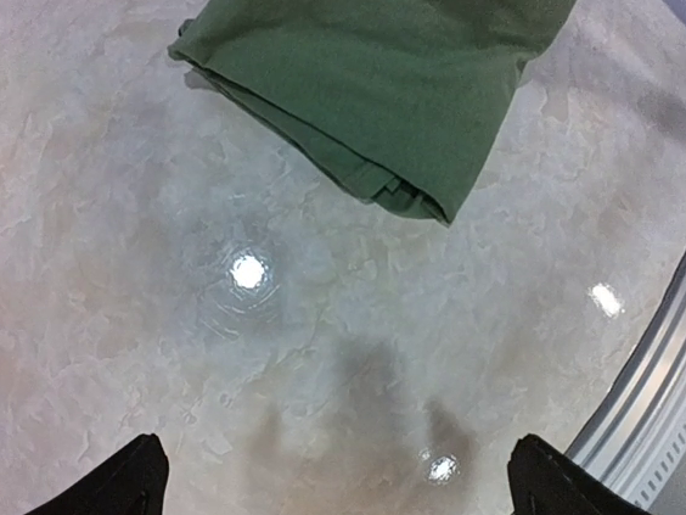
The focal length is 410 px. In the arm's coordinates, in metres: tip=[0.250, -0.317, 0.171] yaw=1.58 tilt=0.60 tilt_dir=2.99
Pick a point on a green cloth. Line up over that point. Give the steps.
Green cloth: at (383, 68)
Going straight down, the gripper lands at: (309, 376)
Offset right in the image ≈ 0.046 m
Offset up in the image ≈ 0.203 m
Image right, in the arm's axes = (cos(yaw), sin(yaw)) = (cos(1.58), sin(1.58)) = (-0.009, 1.000)
Image up, in the arm's axes = (-sin(yaw), cos(yaw)) = (-1.000, -0.009)
Move = offset right × image right + offset up × image up = 0.046 × (-0.009, 1.000) + 0.203 × (-1.000, -0.009) = (-0.203, 0.044) m
Goal = tip + move = (0.250, -0.317) + (-0.203, 0.044) = (0.047, -0.273) m
Length of the move = √((-0.203)² + 0.044²) = 0.208 m
Lined up before the move (within 0.02 m)? 0.208 ≥ 0.02, so no
